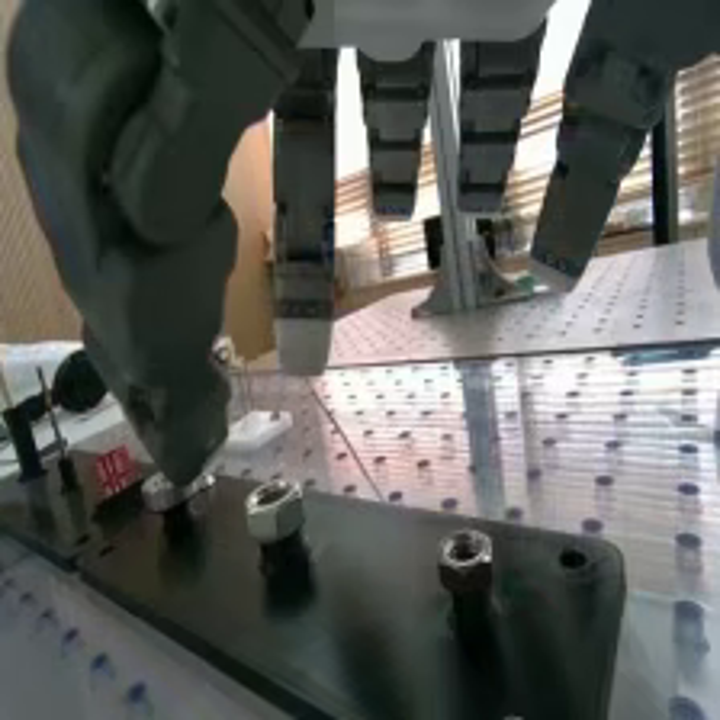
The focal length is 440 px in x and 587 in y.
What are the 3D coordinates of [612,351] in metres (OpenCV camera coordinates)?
(0.157, -0.003, 0.278)

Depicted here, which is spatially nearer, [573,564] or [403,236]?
[573,564]

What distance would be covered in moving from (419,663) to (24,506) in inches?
10.90

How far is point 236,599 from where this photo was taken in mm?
139

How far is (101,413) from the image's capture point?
88.0 centimetres

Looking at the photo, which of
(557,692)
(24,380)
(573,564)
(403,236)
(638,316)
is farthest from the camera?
(403,236)

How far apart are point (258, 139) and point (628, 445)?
3.62m

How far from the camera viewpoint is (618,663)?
0.10 m

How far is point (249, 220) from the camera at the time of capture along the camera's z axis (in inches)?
129.93

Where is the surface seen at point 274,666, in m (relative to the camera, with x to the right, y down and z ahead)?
(-0.023, 0.060, 0.112)

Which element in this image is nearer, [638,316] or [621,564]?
[621,564]

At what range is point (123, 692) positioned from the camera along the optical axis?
129 mm

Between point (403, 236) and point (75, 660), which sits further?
point (403, 236)

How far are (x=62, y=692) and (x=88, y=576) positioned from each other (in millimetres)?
50

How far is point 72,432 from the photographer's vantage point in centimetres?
78.7

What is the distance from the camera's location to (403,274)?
3018mm

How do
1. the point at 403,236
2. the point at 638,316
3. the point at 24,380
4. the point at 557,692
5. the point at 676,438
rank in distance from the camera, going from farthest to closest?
the point at 403,236, the point at 24,380, the point at 638,316, the point at 676,438, the point at 557,692

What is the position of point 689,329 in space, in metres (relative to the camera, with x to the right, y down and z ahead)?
(0.207, -0.014, 0.278)

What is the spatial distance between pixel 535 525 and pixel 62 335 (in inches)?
99.59

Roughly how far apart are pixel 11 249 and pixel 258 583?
2475 mm

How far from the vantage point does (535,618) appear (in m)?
0.10

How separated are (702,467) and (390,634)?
12.3 centimetres

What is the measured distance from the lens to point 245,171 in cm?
329.2
